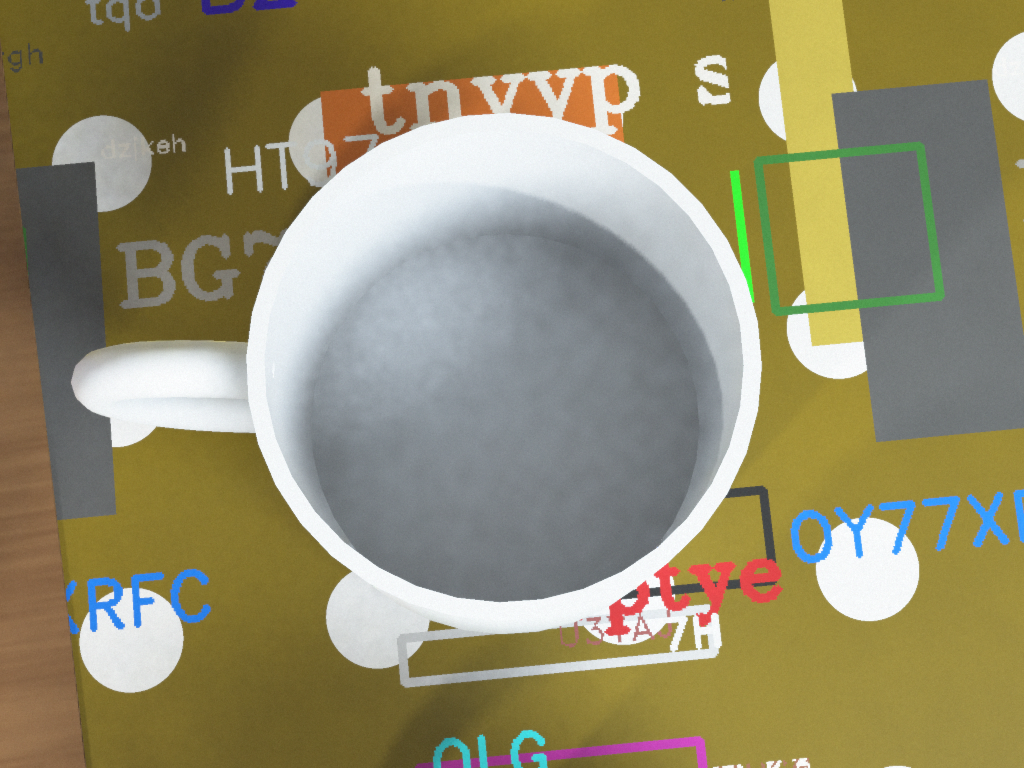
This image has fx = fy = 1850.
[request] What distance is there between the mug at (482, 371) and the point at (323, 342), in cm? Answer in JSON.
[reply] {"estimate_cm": 3.4}
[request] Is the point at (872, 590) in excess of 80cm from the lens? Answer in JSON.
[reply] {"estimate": false}
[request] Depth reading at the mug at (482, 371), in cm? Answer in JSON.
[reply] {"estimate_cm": 38.5}
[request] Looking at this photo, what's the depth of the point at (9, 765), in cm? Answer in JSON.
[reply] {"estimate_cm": 37.5}
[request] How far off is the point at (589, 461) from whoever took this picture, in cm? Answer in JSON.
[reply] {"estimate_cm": 38.2}
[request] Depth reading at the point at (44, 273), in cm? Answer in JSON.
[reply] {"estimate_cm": 39.3}
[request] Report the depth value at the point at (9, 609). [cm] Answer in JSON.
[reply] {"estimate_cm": 38.0}
